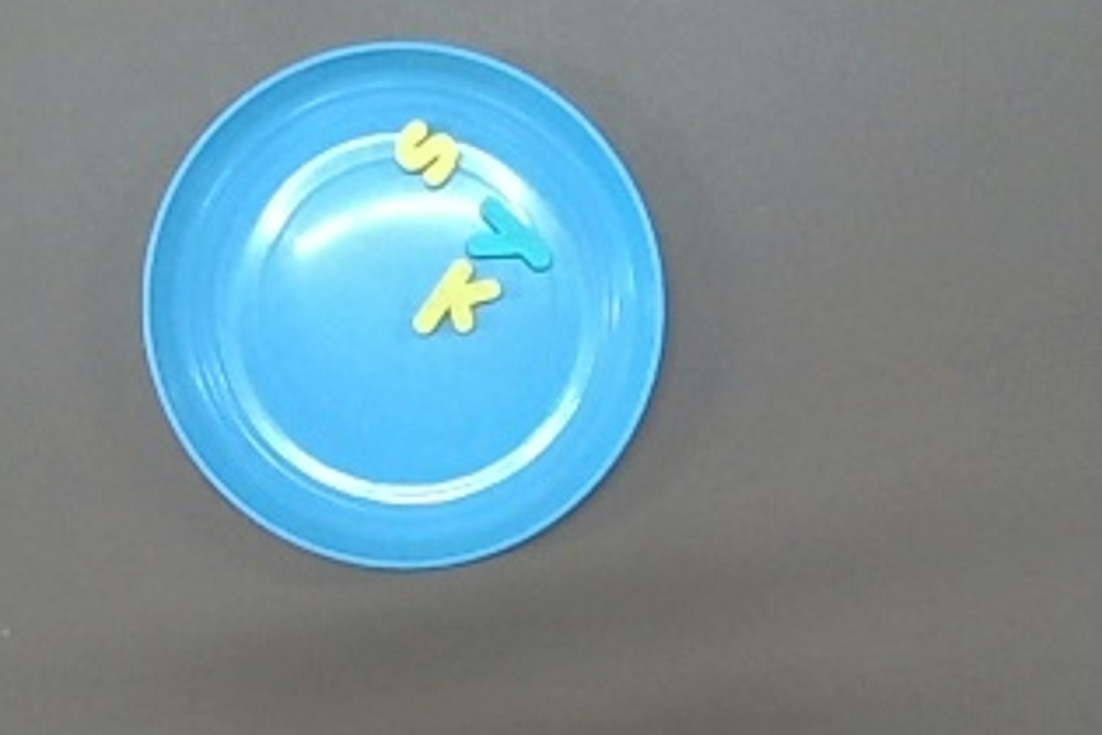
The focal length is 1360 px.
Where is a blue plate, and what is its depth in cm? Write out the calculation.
Position in the image: (407, 302)
Opposite edges: (404, 43), (404, 565)
Apparent span = 565 - 43 = 522 px
Actual span ≈ 19.6 cm
Depth = focal length * actual span / apparent span = 1360 * 19.6 / 522 = 51.1 cm
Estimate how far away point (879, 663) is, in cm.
55.5
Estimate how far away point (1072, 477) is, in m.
0.542
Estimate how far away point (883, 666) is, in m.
0.555
